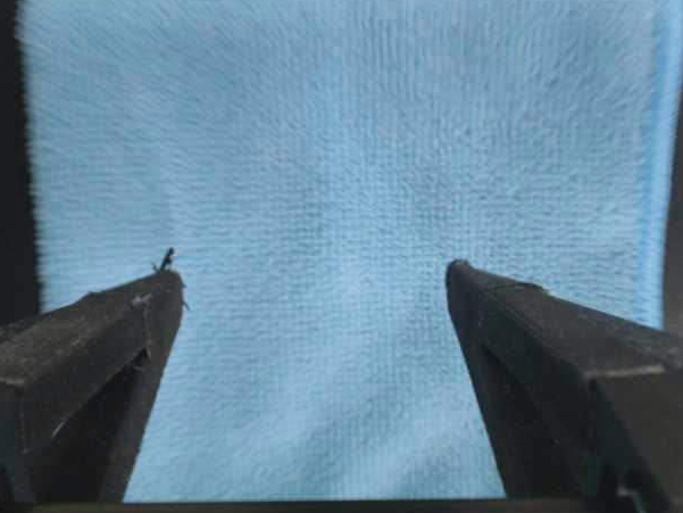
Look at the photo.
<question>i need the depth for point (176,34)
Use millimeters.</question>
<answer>Maybe 175 mm.</answer>
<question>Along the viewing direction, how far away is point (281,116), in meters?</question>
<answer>Depth: 0.179 m.</answer>
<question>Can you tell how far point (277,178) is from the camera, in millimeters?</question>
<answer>Roughly 182 mm.</answer>
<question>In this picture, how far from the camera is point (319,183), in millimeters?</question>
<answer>Maybe 182 mm.</answer>
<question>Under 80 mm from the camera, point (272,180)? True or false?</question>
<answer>False.</answer>
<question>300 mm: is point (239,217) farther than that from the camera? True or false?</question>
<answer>False.</answer>
